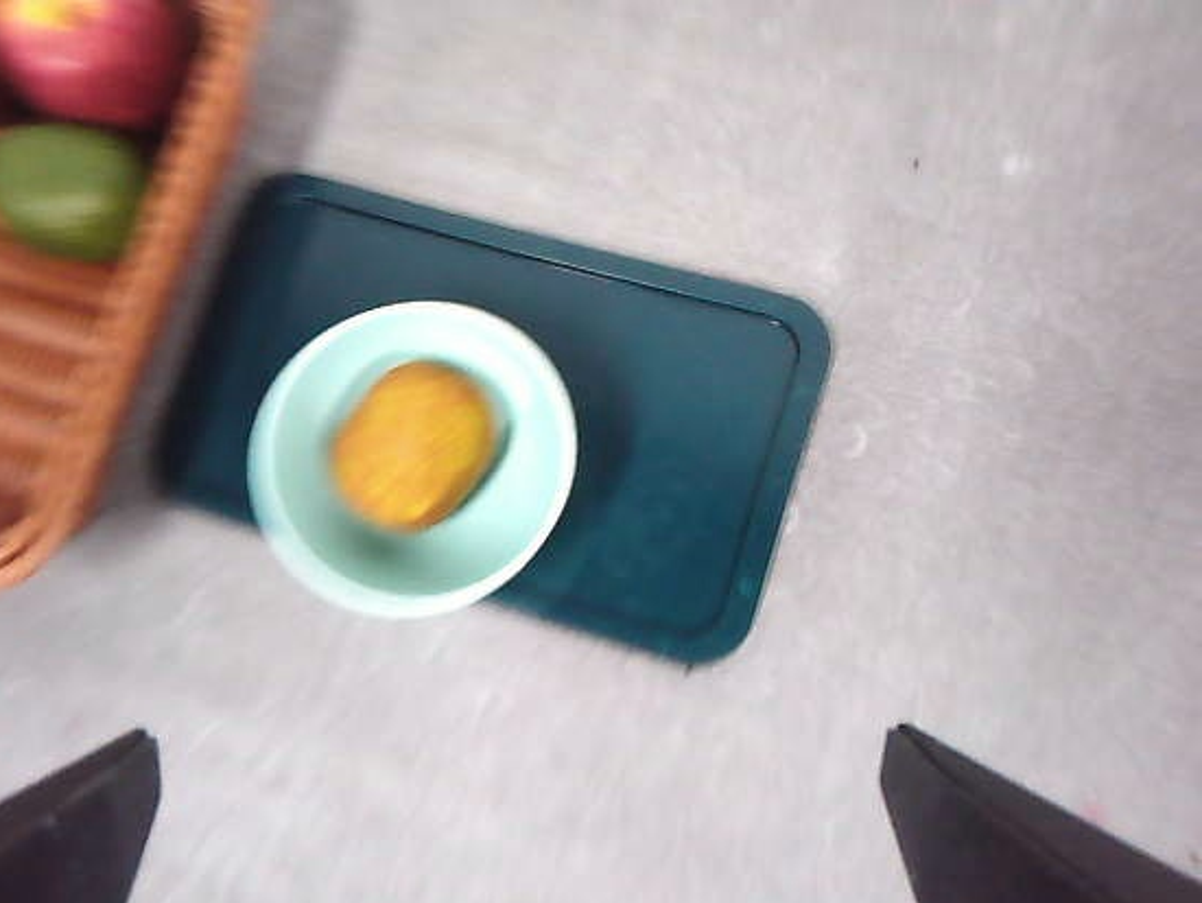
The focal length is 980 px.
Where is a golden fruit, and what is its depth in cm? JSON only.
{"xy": [62, 191], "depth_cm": 40.2}
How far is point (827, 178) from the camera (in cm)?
42.9
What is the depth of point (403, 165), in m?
0.454
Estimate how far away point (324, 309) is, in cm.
44.4
